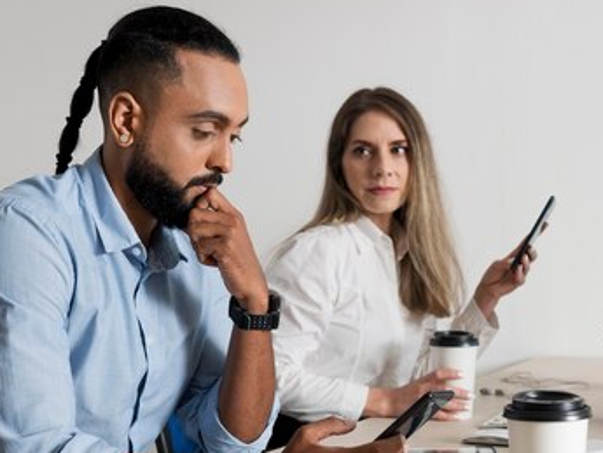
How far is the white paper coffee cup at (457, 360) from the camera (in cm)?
198.7
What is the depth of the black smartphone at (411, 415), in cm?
129.8
